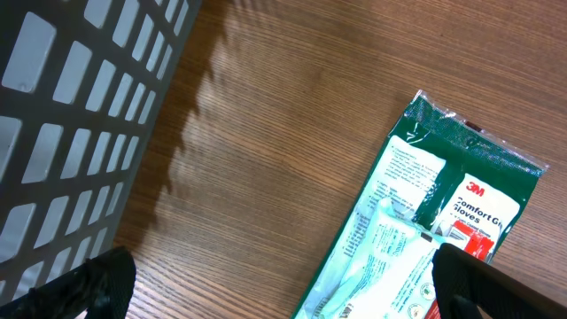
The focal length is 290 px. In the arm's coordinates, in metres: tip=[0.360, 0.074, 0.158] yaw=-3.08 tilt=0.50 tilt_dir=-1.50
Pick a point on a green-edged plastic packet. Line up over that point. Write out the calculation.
Green-edged plastic packet: at (452, 180)
Going straight down, the gripper lands at: (283, 204)
Gap right in the picture ≈ 0.149 m
Gap up in the picture ≈ 0.023 m
Picture right, in the arm's axes = (cos(yaw), sin(yaw)) = (cos(-3.08), sin(-3.08)) = (-0.998, -0.062)
Picture up, in the arm's axes = (-sin(yaw), cos(yaw)) = (0.062, -0.998)
Move = gap right · picture right + gap up · picture up = 0.149 · (-0.998, -0.062) + 0.023 · (0.062, -0.998) = (-0.147, -0.032) m
Goal = tip + move = (0.360, 0.074) + (-0.147, -0.032) = (0.213, 0.042) m
Distance to move = √((-0.147)² + (-0.032)²) = 0.150 m
Lined up before the move (within 0.02 m)? 0.150 ≥ 0.02, so no
